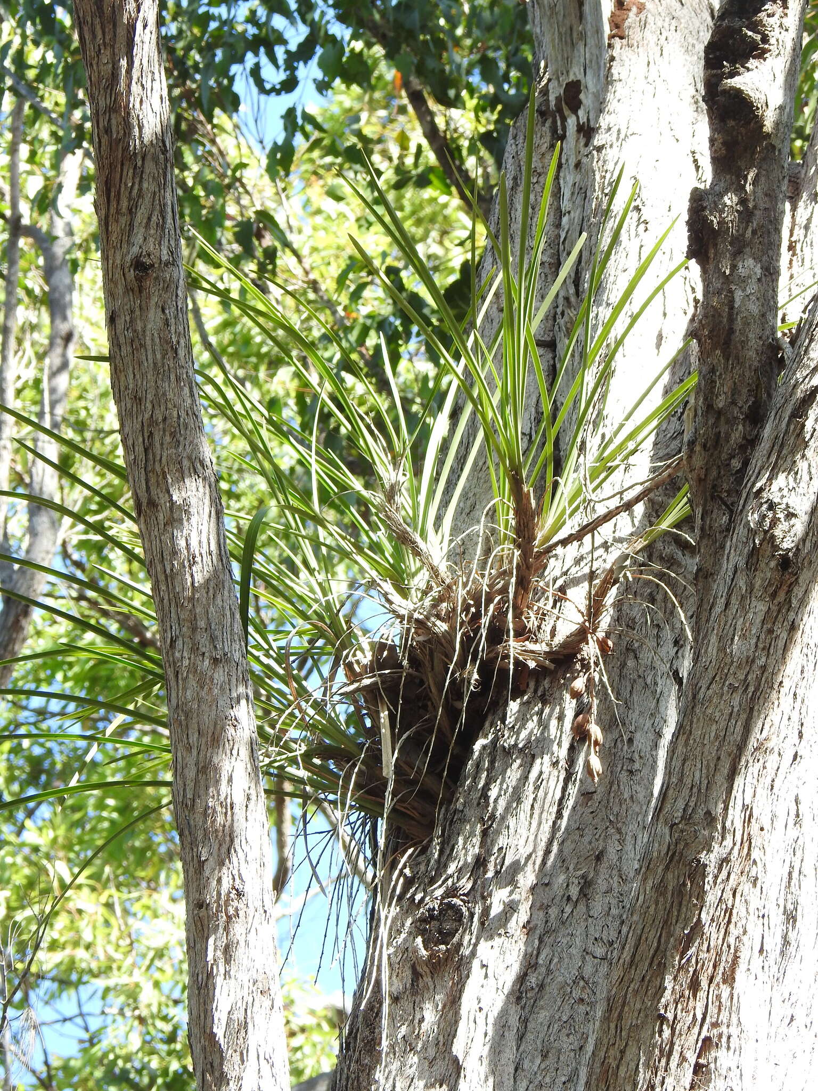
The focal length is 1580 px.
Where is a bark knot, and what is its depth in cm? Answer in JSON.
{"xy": [439, 928], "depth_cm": 198.7}
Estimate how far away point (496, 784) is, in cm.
205.4
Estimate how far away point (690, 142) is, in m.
2.391
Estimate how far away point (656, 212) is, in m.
2.322
